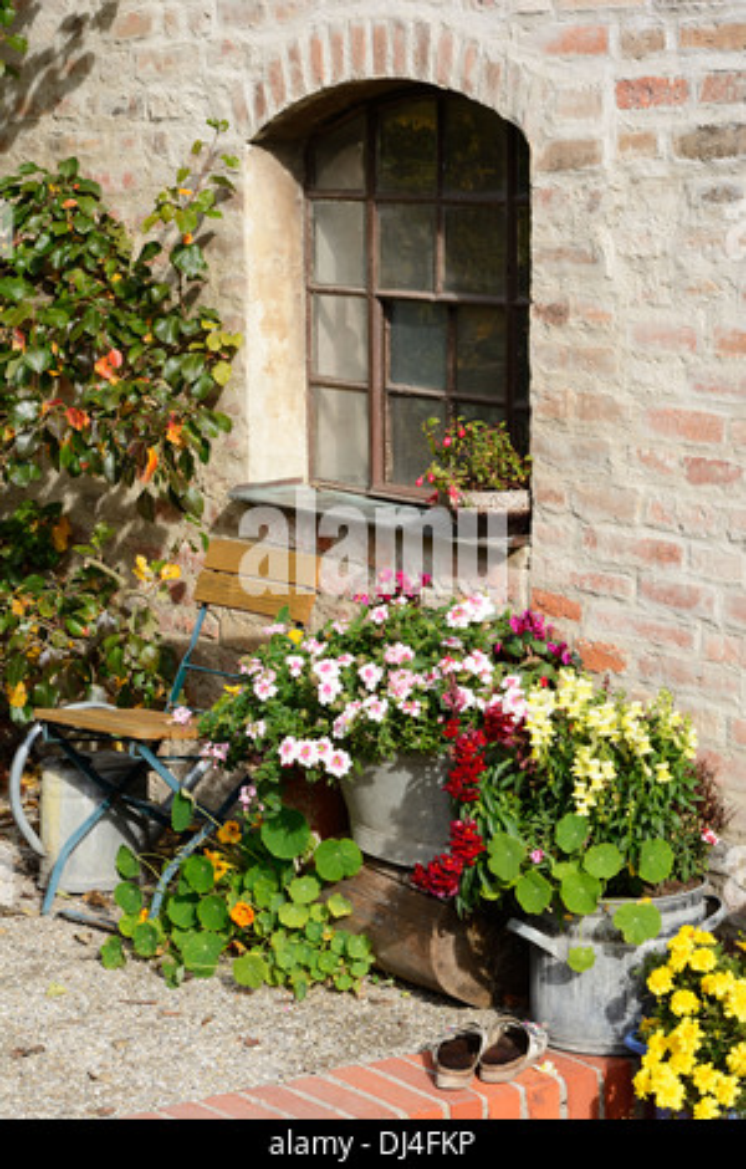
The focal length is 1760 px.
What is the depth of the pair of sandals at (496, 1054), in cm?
432.4
